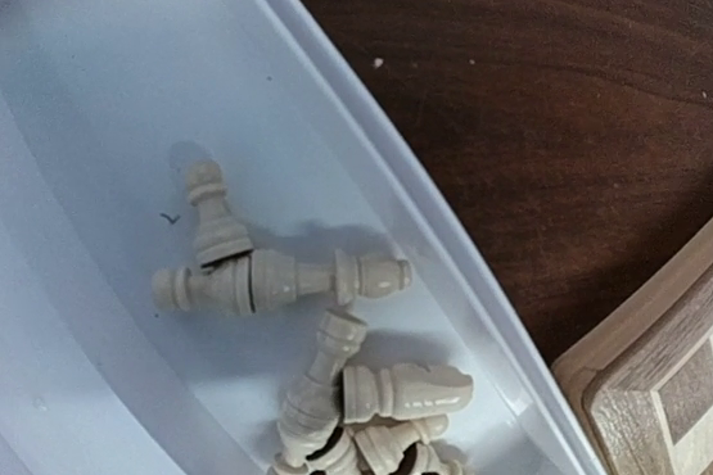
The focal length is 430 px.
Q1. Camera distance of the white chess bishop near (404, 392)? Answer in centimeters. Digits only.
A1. 11.6

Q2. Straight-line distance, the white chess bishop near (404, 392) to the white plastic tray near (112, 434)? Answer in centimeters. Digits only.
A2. 9.5

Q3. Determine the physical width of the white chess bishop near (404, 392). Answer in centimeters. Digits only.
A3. 1.6

